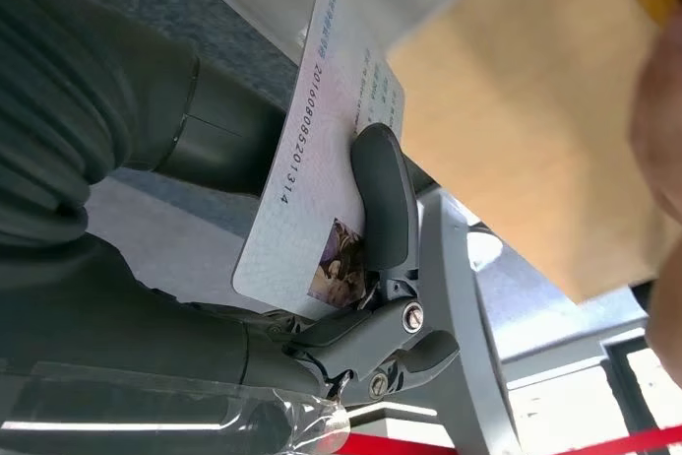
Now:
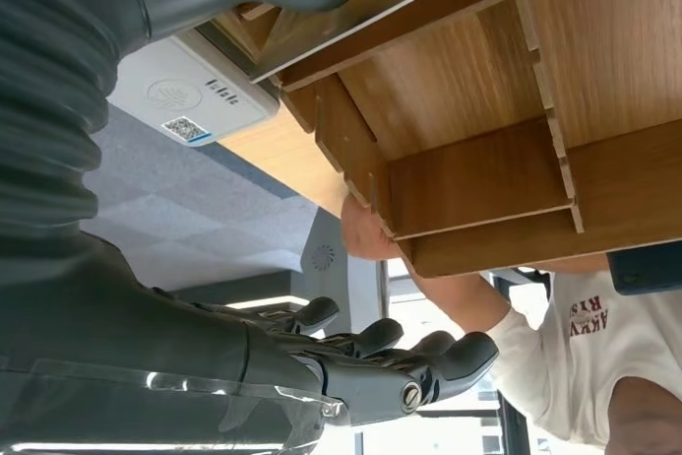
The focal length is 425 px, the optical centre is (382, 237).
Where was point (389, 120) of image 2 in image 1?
out of view
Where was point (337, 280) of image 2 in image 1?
[449, 363]
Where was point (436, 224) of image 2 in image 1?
out of view
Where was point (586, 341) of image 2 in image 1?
out of view
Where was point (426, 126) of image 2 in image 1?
out of view
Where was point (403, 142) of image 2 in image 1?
out of view
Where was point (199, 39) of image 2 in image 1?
out of view
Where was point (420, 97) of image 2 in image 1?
out of view
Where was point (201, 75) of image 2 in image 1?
out of view
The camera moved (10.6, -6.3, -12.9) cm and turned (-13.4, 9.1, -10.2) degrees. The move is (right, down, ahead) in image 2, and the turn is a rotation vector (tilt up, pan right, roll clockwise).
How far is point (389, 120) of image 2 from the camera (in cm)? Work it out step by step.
Match in image 1: out of view, so can't triangulate
Depth: about 24.3 cm
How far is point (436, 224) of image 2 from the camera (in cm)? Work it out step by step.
Match in image 1: out of view, so can't triangulate
Depth: about 23.7 cm
